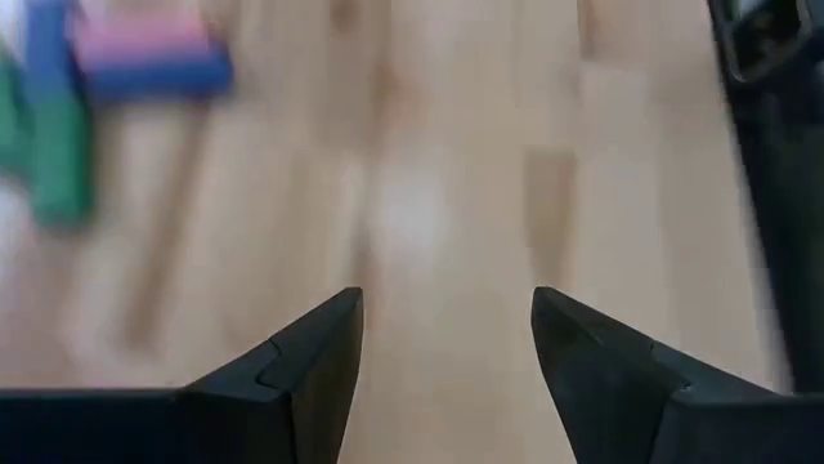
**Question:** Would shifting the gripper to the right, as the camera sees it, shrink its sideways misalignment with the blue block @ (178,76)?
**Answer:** No

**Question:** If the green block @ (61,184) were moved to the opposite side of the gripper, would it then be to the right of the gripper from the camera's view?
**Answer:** Yes

